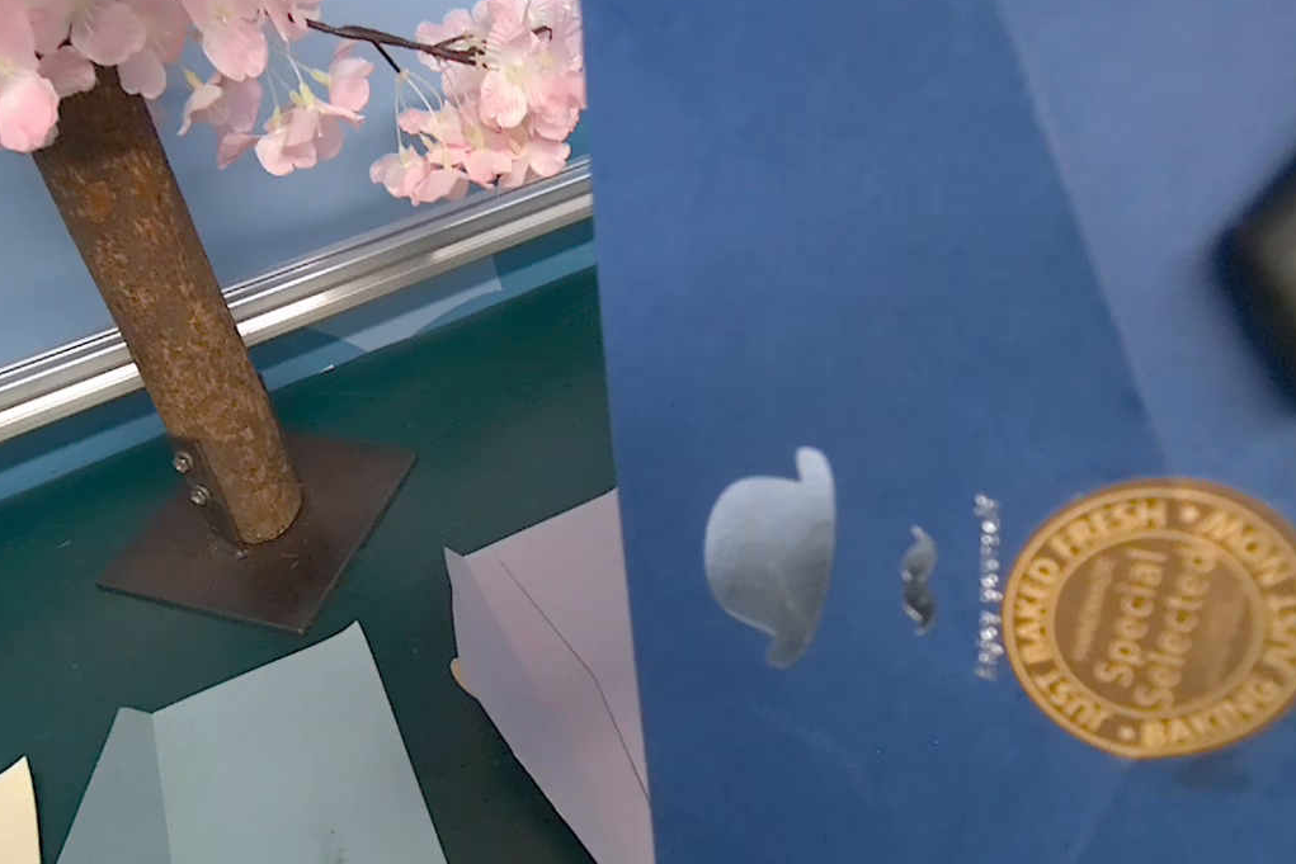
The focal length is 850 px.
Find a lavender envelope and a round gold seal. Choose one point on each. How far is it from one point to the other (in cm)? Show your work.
Lavender envelope: at (542, 619), depth ≈ 44.4 cm
Round gold seal: at (1169, 603), depth ≈ 7.3 cm
Offset across the image ≈ 9.3 cm
Depth offset = 44.4 - 7.3 = 37.1 cm
Total distance = √(offset across the image² + depth offset²) = √(9.3² + 37.1²) = 38.2 cm
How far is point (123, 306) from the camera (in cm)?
38.1
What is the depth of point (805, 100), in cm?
7.4
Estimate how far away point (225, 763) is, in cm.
40.2
